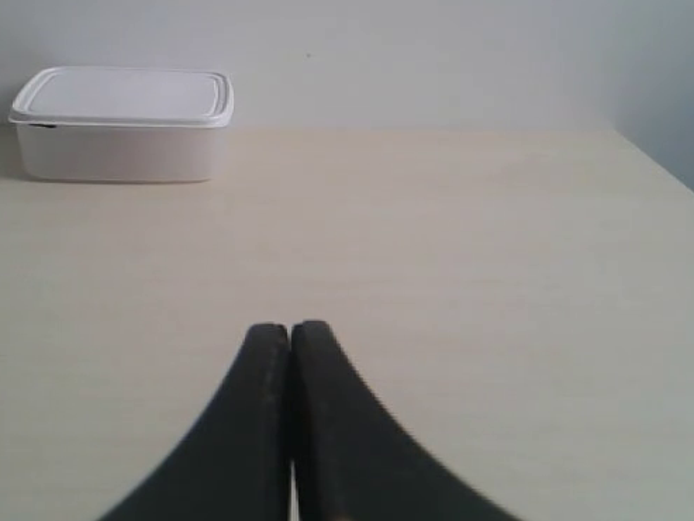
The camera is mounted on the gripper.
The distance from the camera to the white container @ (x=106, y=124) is 0.58 m.
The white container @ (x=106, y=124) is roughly 0.18 m across.
